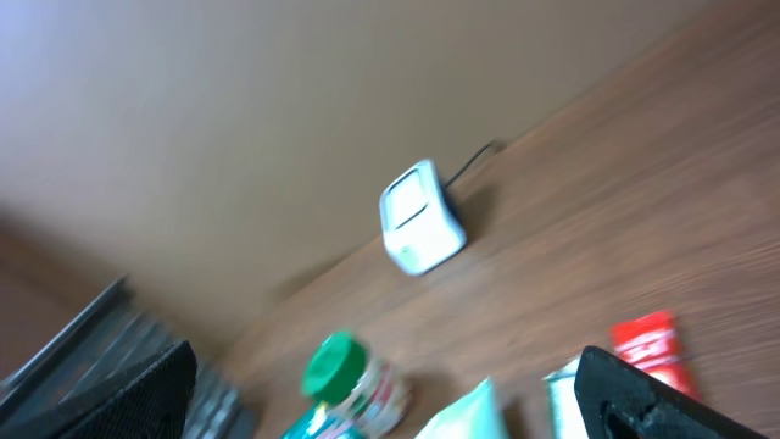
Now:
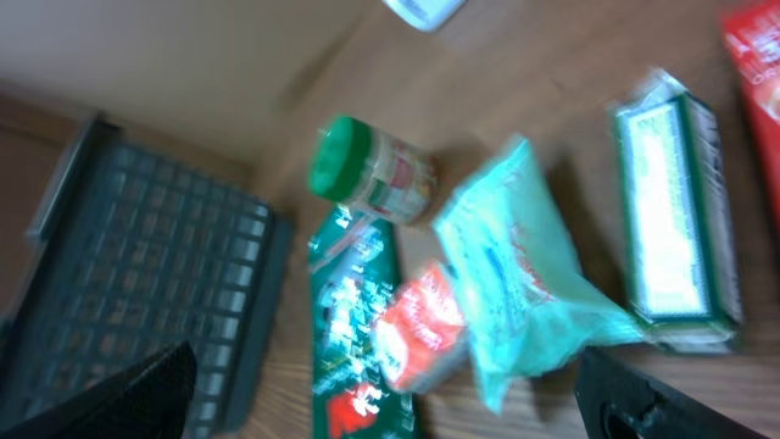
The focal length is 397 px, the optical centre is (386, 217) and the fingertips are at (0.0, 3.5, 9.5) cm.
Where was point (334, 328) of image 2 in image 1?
out of view
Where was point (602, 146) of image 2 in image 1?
[543, 396]
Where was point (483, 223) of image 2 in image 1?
out of view
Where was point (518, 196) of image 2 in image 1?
[481, 424]
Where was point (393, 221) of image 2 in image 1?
[362, 433]
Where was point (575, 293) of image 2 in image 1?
out of view
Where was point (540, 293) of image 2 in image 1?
out of view
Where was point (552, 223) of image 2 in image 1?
out of view
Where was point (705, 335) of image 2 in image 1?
out of view
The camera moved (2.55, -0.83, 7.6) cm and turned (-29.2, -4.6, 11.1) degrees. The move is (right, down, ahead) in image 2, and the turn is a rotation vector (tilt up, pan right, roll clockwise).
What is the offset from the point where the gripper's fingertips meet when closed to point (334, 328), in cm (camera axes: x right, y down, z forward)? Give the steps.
Match in image 1: out of view, so can't triangulate
Depth: about 35.1 cm
Right of the camera = (x - centre x) * depth / focal length = (334 - 386) * 35.1 / 397 = -4.6 cm
Down from the camera = (y - centre y) * depth / focal length = (328 - 217) * 35.1 / 397 = 9.8 cm
From the fingertips = (right, down, depth) - fingertips = (-4.6, 9.8, 35.1) - (0.0, 3.5, 9.5) = (-4.6, 6.3, 25.6) cm
Between the fingers? no
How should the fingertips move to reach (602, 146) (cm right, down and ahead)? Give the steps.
Match in image 1: (543, 396)
Lens distortion: small
Without the rotation = (543, 396) rotated by (29.2, 4.6, -11.1) degrees = (580, 151)
Parallax in x = 580 - 602 = -22 px
Pixels from centre = 580 - 386 = 194 px
Depth = (focal length * move right - pixels from centre * move ahead) / parallax = (397 * 2.55 - 194 * 7.6) / (-22) = (1012.35 - 1474.4) / (-22) = -462.05 / (-22) = 21.0 cm
Right of the camera = (x - centre x) * depth / focal length = (602 - 386) * 21.0 / 397 = 11.4 cm
Down from the camera = (y - centre y) * depth / focal length = (146 - 217) * 21.0 / 397 = -3.8 cm
From the fingertips = (right, down, depth) - fingertips = (11.4, -3.8, 21.0) - (0.0, 3.5, 9.5) = (11.4, -7.3, 11.5) cm
Between the fingers? no
